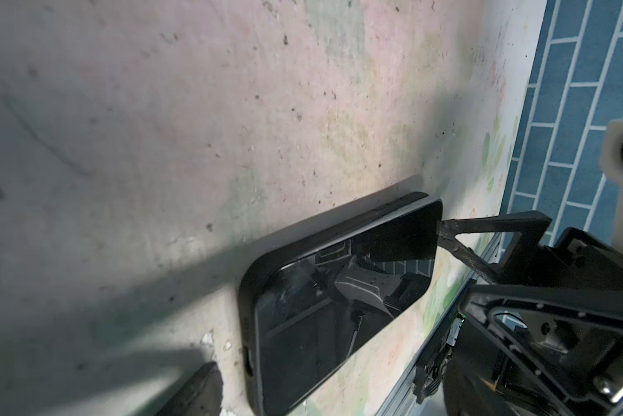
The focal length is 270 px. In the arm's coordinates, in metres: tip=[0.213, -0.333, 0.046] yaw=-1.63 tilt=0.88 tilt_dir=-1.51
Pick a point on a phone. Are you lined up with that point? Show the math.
Phone: pixel (329, 288)
Where the gripper would land if lowered vertically: (279, 335)
Gap right in the image ≈ 0.029 m
Gap up in the image ≈ 0.007 m
Image right, in the arm's axes = (cos(yaw), sin(yaw)) = (cos(-1.63), sin(-1.63)) = (-0.059, -0.998)
Image up, in the arm's axes = (-sin(yaw), cos(yaw)) = (0.998, -0.059)
Move = gap right × image right + gap up × image up = 0.029 × (-0.059, -0.998) + 0.007 × (0.998, -0.059) = (0.005, -0.029) m
New position = tip + move = (0.213, -0.333) + (0.005, -0.029) = (0.218, -0.362) m
Length of the move = √(0.005² + (-0.029)²) = 0.029 m
Lined up (within 0.02 m)? 0.029 ≥ 0.02, so no
